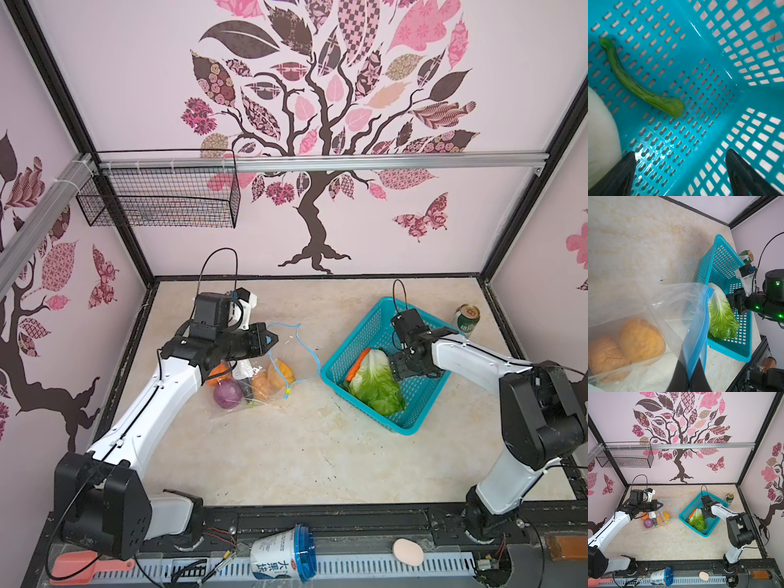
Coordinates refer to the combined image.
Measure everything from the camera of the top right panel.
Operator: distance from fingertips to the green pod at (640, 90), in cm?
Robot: 6.6
